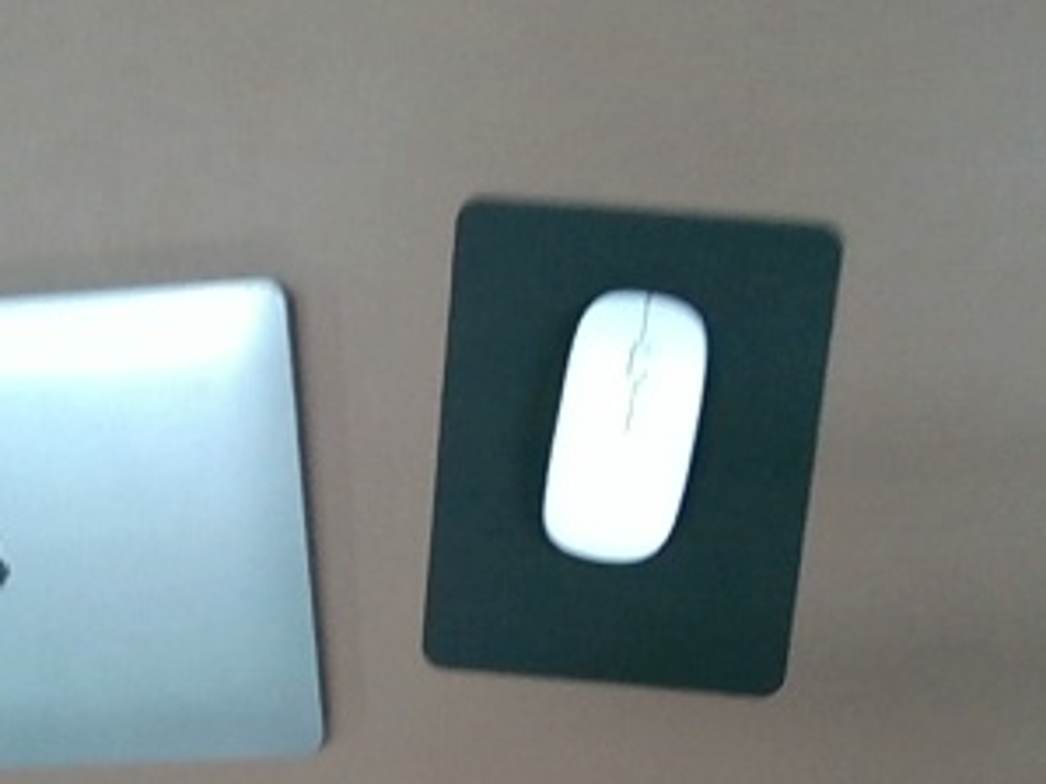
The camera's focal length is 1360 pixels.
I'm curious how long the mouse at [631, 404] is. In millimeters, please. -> Roughly 115 millimeters at its longest.
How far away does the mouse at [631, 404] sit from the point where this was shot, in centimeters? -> I'd say 56.9 centimeters.
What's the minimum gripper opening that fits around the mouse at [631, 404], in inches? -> Looks like 2.3 inches.
